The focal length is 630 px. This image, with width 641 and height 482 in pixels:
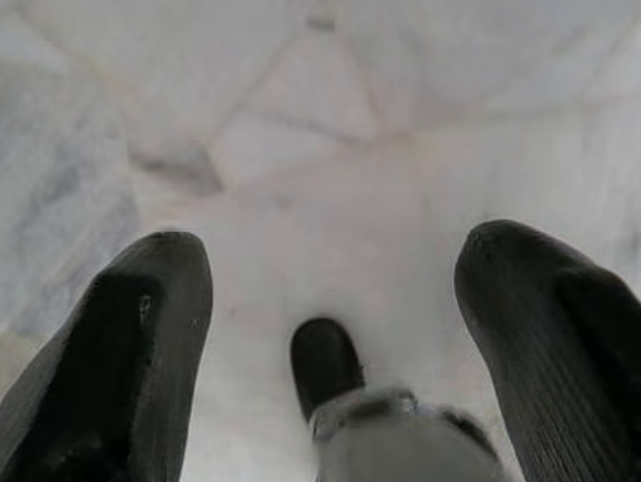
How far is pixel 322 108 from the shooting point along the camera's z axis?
0.727 m

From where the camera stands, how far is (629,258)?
0.703 metres

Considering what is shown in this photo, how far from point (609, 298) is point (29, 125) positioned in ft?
2.594

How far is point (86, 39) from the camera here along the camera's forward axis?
75.9 centimetres

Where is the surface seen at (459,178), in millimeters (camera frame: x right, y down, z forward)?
(156, -70, 709)

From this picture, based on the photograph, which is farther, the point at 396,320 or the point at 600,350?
the point at 396,320

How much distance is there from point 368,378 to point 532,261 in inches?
24.37

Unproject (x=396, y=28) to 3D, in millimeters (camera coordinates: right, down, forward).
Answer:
(90, -253, 737)

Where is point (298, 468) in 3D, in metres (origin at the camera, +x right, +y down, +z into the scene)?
(-0.025, 0.245, 0.683)

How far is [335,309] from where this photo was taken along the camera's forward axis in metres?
0.697

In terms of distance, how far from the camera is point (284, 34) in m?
0.742

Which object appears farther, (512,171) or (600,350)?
(512,171)

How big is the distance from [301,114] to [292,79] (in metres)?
0.046

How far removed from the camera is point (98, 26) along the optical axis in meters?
0.761

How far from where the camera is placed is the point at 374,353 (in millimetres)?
689

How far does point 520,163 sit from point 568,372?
2.227ft

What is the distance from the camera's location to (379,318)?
2.274 ft

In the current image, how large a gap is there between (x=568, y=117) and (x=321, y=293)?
34.6 centimetres

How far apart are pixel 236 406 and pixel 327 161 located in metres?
0.291

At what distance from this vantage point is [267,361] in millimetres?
694
